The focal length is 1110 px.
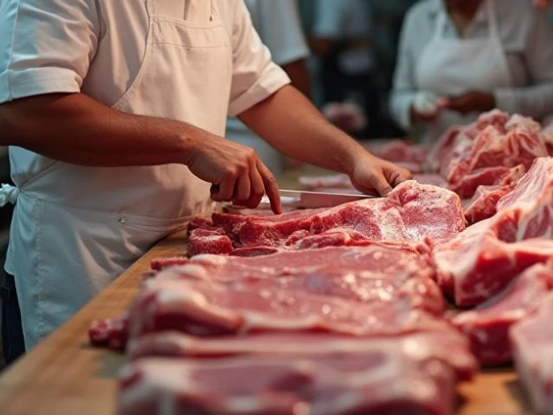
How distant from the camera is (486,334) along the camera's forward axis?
6.84 ft

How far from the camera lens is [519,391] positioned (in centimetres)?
196

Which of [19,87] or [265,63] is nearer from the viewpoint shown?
[19,87]

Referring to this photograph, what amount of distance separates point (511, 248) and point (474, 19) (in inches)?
152

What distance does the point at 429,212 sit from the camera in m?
3.13

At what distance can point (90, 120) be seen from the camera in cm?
304

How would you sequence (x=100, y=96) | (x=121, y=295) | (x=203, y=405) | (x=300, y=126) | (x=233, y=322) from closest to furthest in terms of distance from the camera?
1. (x=203, y=405)
2. (x=233, y=322)
3. (x=121, y=295)
4. (x=100, y=96)
5. (x=300, y=126)

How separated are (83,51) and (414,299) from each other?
54.6 inches

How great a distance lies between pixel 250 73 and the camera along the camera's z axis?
3954mm

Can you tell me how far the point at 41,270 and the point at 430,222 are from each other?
116cm

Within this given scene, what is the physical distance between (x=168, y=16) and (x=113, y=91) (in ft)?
0.96

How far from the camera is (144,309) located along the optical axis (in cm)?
206

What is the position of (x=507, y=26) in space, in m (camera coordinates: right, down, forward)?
(1.24, -0.97, 5.93)

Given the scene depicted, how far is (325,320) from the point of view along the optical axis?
2.08 meters

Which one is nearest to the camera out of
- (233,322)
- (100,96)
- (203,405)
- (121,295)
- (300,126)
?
(203,405)

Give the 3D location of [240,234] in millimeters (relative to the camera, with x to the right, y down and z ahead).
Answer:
(-101, 76, 3145)

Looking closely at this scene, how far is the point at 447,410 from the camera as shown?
1.78m

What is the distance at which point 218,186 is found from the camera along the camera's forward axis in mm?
3097

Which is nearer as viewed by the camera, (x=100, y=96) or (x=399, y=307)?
(x=399, y=307)

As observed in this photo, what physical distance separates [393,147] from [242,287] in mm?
3181

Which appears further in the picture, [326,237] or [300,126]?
[300,126]

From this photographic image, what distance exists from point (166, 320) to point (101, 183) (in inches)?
53.3

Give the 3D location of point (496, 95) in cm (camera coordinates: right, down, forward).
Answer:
(114, -58, 569)
